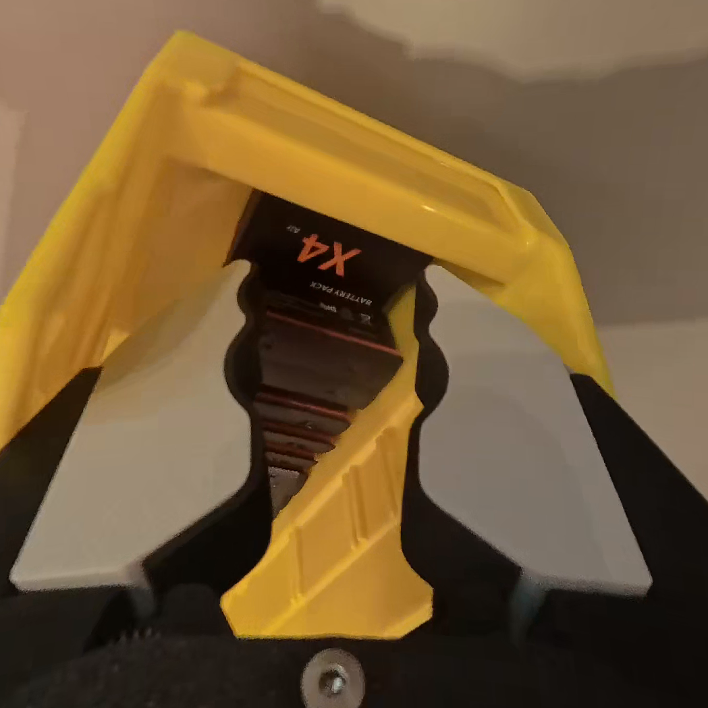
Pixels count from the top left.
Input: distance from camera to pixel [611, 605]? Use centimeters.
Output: 6.3
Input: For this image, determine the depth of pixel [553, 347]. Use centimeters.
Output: 12.2
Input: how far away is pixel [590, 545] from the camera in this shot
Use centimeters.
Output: 6.9
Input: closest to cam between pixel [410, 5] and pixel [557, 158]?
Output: pixel [410, 5]
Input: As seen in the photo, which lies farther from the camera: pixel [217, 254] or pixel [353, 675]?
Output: pixel [217, 254]
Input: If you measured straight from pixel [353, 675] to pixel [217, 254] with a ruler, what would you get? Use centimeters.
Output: 13.4
